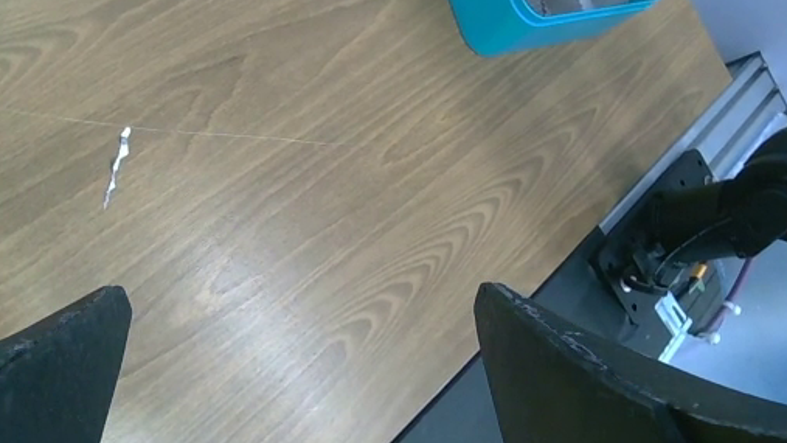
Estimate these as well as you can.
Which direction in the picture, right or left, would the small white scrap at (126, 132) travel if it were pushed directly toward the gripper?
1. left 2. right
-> 2
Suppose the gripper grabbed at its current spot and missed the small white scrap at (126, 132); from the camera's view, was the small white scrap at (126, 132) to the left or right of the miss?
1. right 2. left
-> 2
